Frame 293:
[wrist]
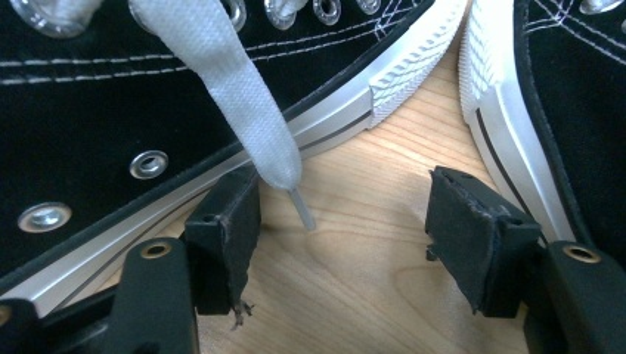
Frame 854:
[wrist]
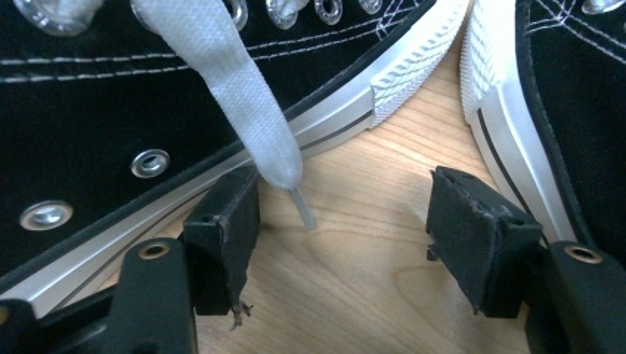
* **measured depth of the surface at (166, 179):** 7.7 cm.
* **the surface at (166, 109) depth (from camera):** 6.7 cm.
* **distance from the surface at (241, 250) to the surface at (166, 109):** 3.5 cm.
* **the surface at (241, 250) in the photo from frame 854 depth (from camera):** 7.6 cm.
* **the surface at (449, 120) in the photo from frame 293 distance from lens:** 13.3 cm.
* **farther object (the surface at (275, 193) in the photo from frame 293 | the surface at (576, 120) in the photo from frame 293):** The surface at (275, 193) in the photo from frame 293.
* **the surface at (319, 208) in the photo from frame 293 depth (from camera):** 11.3 cm.
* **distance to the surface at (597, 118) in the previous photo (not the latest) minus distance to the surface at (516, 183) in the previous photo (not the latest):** -2.3 cm.
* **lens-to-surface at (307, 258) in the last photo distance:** 10.4 cm.
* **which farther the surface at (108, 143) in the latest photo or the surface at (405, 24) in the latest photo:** The surface at (405, 24) in the latest photo.
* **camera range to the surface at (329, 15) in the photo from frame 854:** 9.2 cm.
